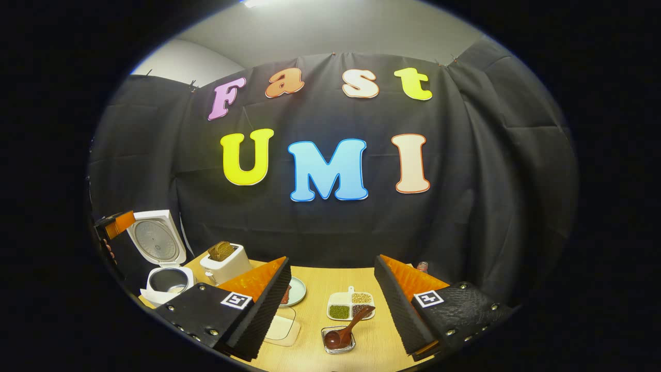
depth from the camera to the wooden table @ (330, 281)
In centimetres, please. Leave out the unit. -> 58.3
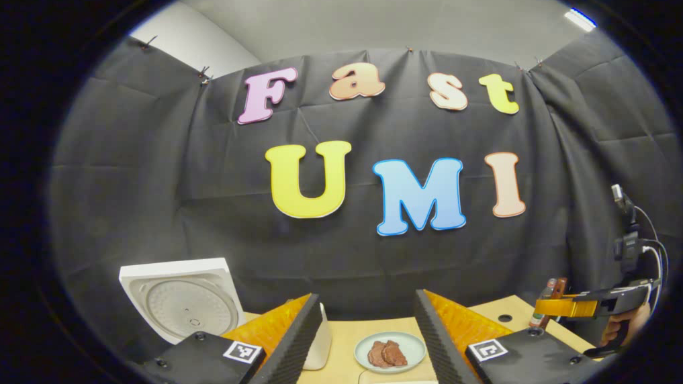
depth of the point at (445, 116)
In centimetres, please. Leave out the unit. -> 84.2
